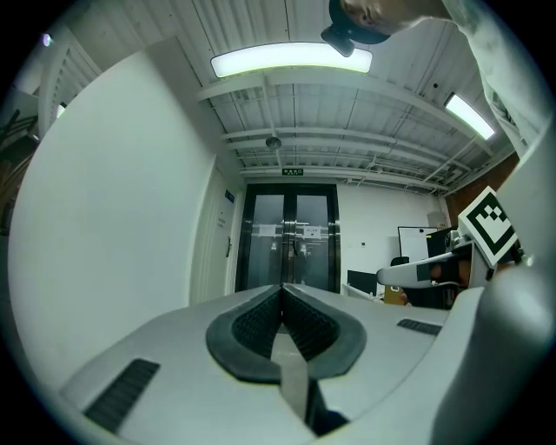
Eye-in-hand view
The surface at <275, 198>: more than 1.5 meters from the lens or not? yes
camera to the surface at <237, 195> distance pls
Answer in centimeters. It's about 235.5 centimeters away.
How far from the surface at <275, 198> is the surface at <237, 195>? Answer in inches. Straight line: 31.3 inches.
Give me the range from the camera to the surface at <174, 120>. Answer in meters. Approximately 0.779 meters.
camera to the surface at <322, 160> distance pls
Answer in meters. Looks like 2.180 meters.
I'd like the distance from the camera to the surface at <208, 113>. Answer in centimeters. Close to 120.8 centimeters.
